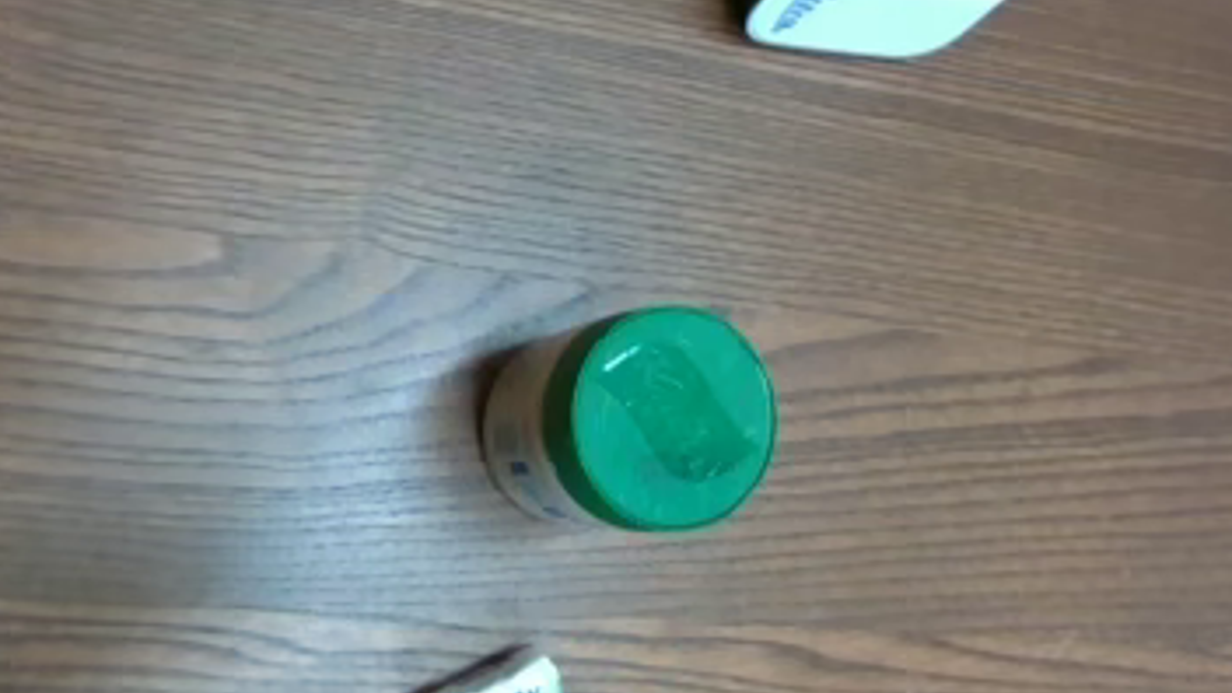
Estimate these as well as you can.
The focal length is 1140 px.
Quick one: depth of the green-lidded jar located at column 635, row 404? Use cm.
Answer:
32.1 centimetres.
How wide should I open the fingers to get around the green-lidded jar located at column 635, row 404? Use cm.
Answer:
6.1 centimetres.
